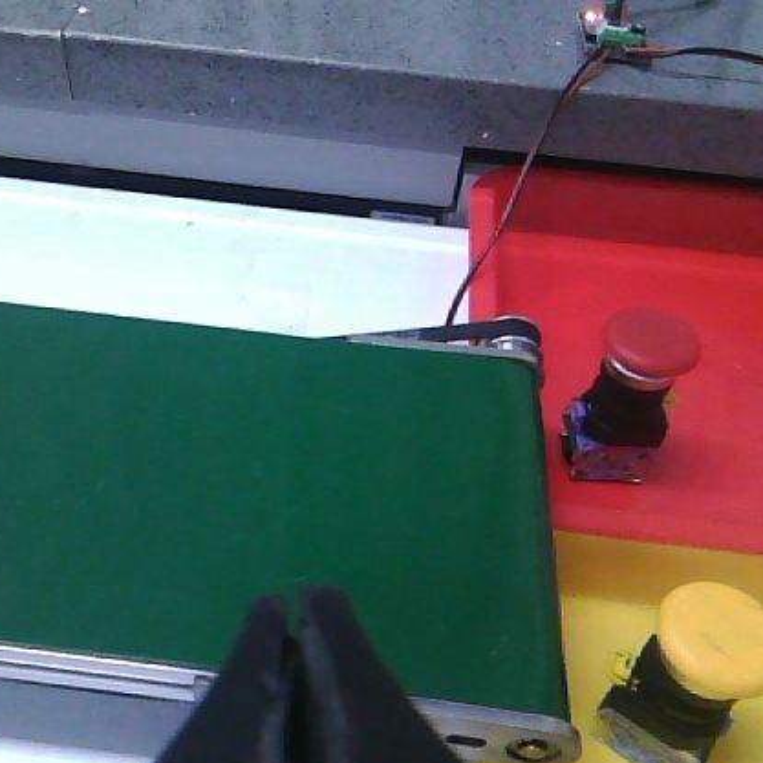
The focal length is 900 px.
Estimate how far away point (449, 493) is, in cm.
31.5
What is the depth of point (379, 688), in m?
0.089
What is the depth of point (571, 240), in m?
0.526
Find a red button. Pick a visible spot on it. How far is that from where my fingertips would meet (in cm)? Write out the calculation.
Where the fingertips would meet: pixel (311, 665), depth ≈ 11.7 cm
Red button: pixel (650, 343), depth ≈ 35.7 cm
Forward = object depth - fingertip depth = 35.7 - 11.7 = 24.0 cm
Right of the fingertips ≈ 14.0 cm
Down from the fingertips ≈ -6.2 cm
Straight-line distance = sqrt(forward^2 + right^2 + down^2) = sqrt(24.0^2 + 14.0^2 + (-6.2)^2) = 28.5 cm
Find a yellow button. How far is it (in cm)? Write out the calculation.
Location: (723, 644)
Opposite edges: (723, 584), (723, 699)
Apparent size = 699 - 584 = 115 px
Real size ≈ 3.6 cm
Depth = focal length * real size / apparent size = 900 * 3.6 / 115 = 28.2 cm
